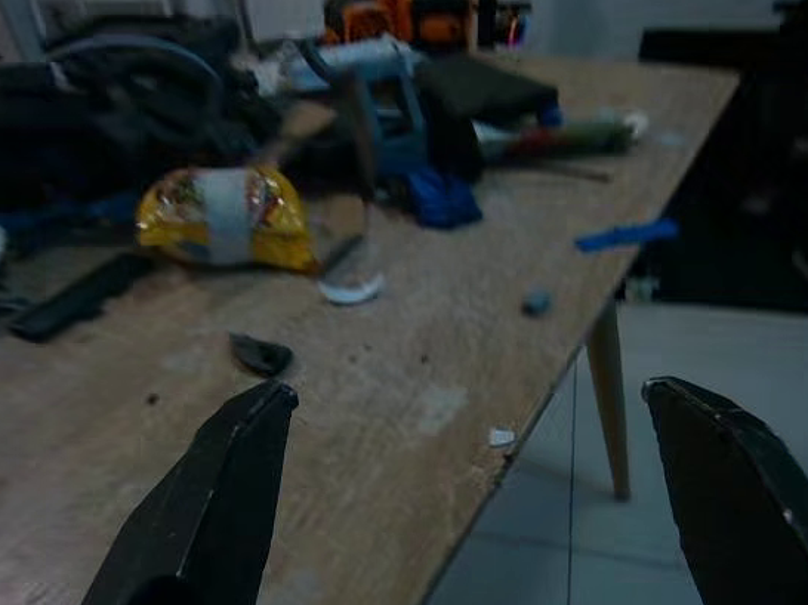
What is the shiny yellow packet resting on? The wooden tabletop.
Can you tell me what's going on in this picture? Two dark gripper fingers reach over a cluttered wooden table in a dim room, with various items and small scraps scattered across the top.
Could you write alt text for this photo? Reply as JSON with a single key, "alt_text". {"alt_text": "Dim, blurry view past two dark gripper fingers of a messy wooden table with a yellow packet, a blue strip and assorted clutter."}
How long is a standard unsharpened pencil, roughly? A standard unsharpened pencil is about 19 centimetres long.
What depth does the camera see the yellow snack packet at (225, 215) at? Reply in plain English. I'd say 36 centimeters.
